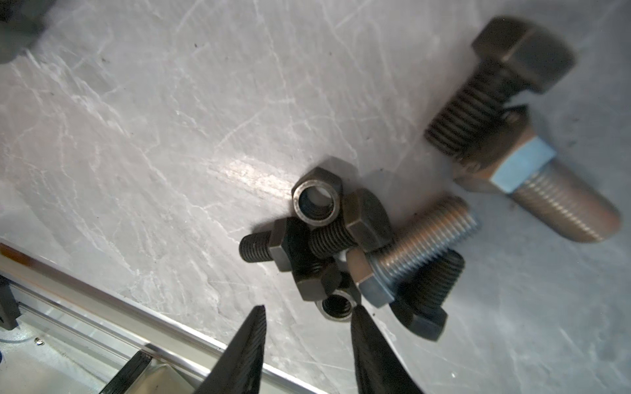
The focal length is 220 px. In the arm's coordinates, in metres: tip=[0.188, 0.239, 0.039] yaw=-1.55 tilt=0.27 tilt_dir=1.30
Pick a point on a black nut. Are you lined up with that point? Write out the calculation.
Black nut: at (336, 307)
Where the gripper would land: (310, 303)
Gap right in the picture ~ 0.011 m
Gap up in the picture ~ -0.011 m
Picture right, in the arm's axes = (cos(yaw), sin(yaw)) = (cos(-1.55), sin(-1.55)) = (0.021, -1.000)
Picture up, in the arm's axes = (-sin(yaw), cos(yaw)) = (1.000, 0.021)
Move = gap right * picture right + gap up * picture up = 0.011 * (0.021, -1.000) + (-0.011) * (1.000, 0.021) = (-0.011, -0.011) m
Target = tip + move = (0.188, 0.239) + (-0.011, -0.011) = (0.177, 0.228) m
Distance to move = sqrt((-0.011)**2 + (-0.011)**2) = 0.016 m
Lined up (within 0.02 m)? 0.016 < 0.02, so yes
